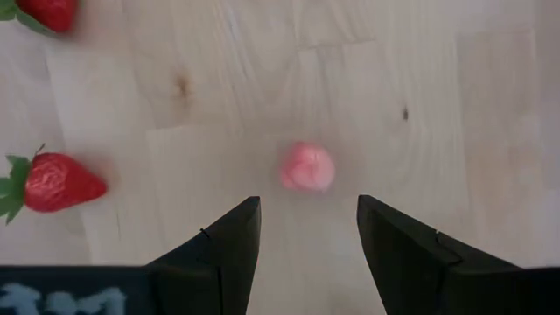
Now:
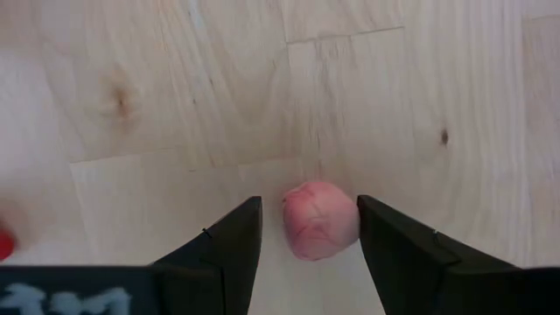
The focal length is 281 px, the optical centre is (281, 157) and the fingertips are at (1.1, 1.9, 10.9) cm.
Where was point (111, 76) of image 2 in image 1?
[177, 70]
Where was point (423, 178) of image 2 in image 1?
[391, 144]
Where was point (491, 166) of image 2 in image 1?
[438, 136]
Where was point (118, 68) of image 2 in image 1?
[182, 64]
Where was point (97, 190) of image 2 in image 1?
[165, 151]
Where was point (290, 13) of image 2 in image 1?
[299, 27]
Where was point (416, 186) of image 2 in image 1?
[385, 150]
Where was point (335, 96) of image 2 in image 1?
[330, 86]
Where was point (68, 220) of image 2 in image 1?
[144, 173]
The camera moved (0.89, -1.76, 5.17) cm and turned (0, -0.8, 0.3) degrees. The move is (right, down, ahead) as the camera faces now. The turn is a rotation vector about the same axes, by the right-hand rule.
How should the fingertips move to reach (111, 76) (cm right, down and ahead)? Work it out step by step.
Same point in image 1: (177, 70)
Lens distortion: small
Without the rotation = (177, 70) rotated by (0, 0.8, -0.3) degrees = (181, 71)
Disparity in x = 181 − 111 = 70 px
Pixels from centre = 181 − 281 = -100 px
Depth = (focal length × move right − pixels from centre × move ahead) / disparity = (281 × 0.89 − (-100) × 5.17) / 70 = (250.09 − (-517)) / 70 = 767.09 / 70 = 11.0 cm
Right of the camera = (x − centre x) × depth / focal length = (111 − 281) × 11.0 / 281 = -6.7 cm
Down from the camera = (y − centre y) × depth / focal length = (76 − 157) × 11.0 / 281 = -3.2 cm
Offset = (right, down, depth) − fingertips = (-6.7, -3.2, 11.0) − (1.1, 1.9, 10.9) = (-7.8, -5.1, 0.1) cm
Would closing now pinch that exact spot? no
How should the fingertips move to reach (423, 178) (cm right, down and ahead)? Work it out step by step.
Same point in image 1: (391, 144)
Lens distortion: small
Without the rotation = (391, 144) rotated by (0, 0.8, -0.3) degrees = (395, 143)
Disparity in y = 143 − 178 = -35 px
Pixels from centre = 143 − 157 = -14 px
Depth = (focal length × move down − pixels from centre × move ahead) / disparity = (281 × (-1.76) − (-14) × 5.17) / (-35) = (-494.56 − (-72.38)) / (-35) = -422.18 / (-35) = 12.1 cm
Right of the camera = (x − centre x) × depth / focal length = (423 − 281) × 12.1 / 281 = 6.1 cm
Down from the camera = (y − centre y) × depth / focal length = (178 − 157) × 12.1 / 281 = 0.9 cm
Offset = (right, down, depth) − fingertips = (6.1, 0.9, 12.1) − (1.1, 1.9, 10.9) = (5.0, -1.0, 1.2) cm
Would closing now pinch that exact spot? no
